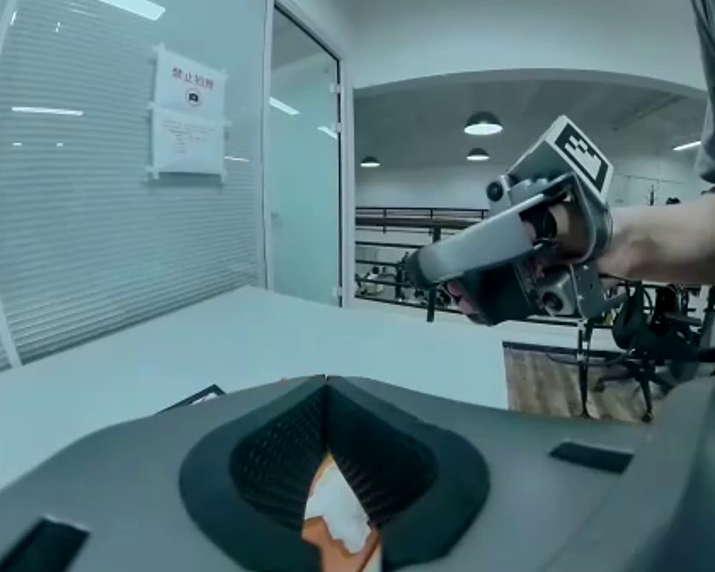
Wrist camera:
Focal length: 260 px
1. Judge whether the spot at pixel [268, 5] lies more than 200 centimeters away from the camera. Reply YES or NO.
NO.
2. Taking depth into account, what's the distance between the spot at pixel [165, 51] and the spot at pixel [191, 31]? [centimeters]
17.0
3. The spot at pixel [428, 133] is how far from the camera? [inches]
147.6
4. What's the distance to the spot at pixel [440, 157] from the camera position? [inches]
151.5
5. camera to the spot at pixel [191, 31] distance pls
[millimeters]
562
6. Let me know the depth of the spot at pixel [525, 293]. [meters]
0.205
